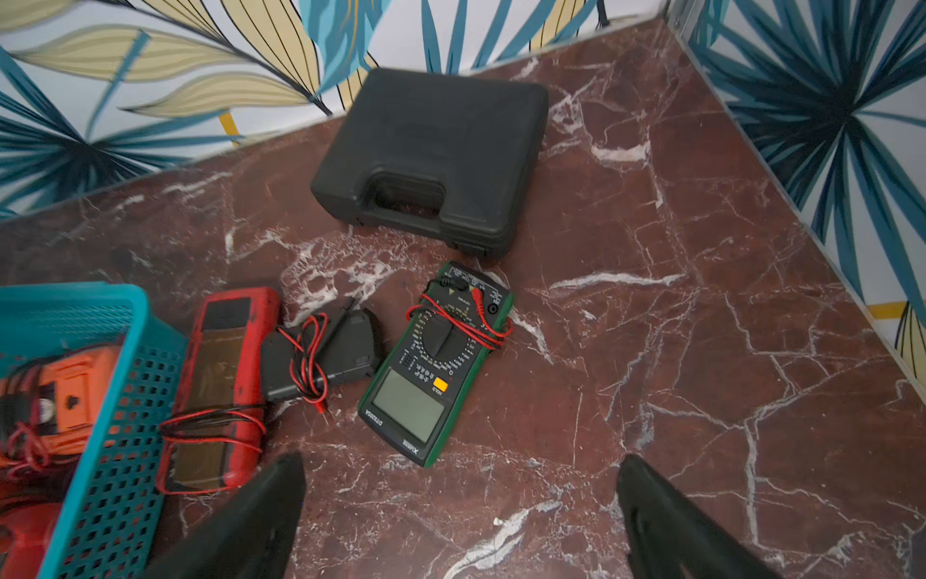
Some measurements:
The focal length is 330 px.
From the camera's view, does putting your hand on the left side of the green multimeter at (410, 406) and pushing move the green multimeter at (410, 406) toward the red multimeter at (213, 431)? no
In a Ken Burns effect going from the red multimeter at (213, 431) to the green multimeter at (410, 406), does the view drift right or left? right
